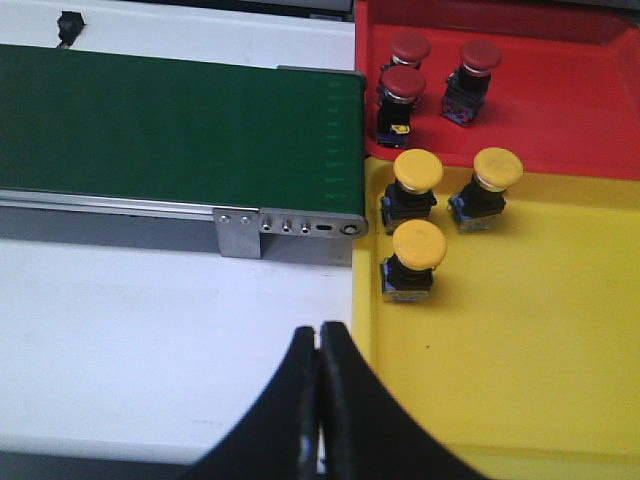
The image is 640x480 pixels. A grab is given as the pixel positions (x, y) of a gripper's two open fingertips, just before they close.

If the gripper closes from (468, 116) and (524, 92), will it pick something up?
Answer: No

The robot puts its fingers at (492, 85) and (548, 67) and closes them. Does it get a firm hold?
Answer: No

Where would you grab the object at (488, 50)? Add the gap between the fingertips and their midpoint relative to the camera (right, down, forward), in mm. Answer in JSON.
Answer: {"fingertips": [[441, 70], [501, 88]], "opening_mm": 59, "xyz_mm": [147, -142, 473]}

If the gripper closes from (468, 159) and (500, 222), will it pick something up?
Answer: Yes

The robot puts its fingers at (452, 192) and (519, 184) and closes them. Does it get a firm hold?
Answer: Yes

